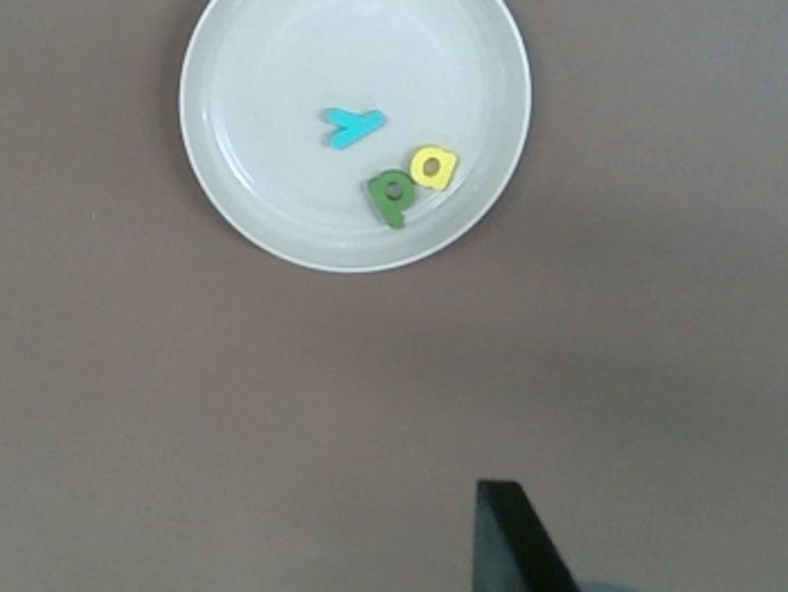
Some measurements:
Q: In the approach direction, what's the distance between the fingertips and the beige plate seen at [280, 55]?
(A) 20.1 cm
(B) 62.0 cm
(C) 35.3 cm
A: C
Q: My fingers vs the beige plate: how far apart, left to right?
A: 1.1 cm right
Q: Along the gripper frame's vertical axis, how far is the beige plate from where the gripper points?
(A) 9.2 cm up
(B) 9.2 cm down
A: A
